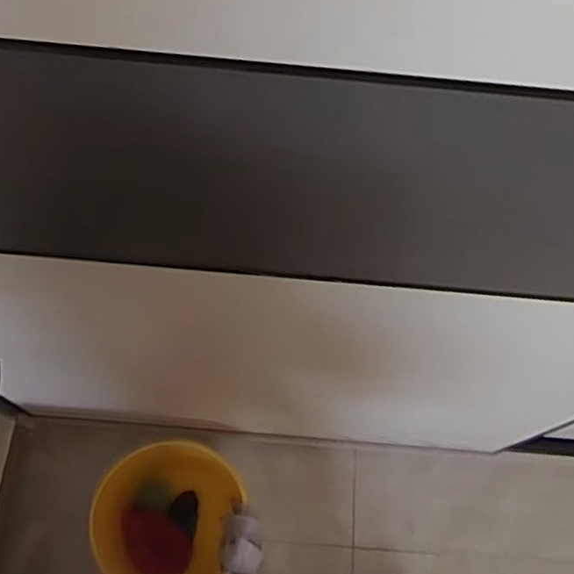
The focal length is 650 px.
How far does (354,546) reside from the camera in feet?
4.099

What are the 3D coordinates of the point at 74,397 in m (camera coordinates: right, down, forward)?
(-0.366, 0.190, 1.113)

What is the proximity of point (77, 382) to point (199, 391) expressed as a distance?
22.8 cm

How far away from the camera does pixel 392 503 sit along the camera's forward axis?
1.273m

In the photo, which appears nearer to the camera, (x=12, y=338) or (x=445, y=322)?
(x=12, y=338)

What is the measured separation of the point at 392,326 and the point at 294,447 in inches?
12.16

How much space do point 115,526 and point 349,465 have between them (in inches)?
18.23

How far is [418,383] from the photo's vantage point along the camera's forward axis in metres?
1.293

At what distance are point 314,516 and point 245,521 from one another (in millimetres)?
266

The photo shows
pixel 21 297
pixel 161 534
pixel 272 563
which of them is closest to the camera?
pixel 21 297

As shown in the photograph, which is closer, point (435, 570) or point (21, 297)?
point (21, 297)

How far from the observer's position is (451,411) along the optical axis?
50.60 inches

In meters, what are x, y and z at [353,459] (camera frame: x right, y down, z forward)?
(0.132, 0.344, 1.291)

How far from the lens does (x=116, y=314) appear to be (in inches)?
43.83

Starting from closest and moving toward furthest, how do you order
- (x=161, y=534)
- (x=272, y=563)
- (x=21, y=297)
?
(x=21, y=297), (x=161, y=534), (x=272, y=563)

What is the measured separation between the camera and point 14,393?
3.426 feet

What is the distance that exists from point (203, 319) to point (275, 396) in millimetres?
218

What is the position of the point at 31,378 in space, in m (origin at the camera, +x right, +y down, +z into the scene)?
(-0.419, 0.150, 1.058)

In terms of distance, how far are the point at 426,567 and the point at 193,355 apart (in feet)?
1.995

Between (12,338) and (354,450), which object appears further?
(354,450)

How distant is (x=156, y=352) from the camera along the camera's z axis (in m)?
1.174

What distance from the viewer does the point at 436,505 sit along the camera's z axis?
1276 millimetres

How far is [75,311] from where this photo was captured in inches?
42.16
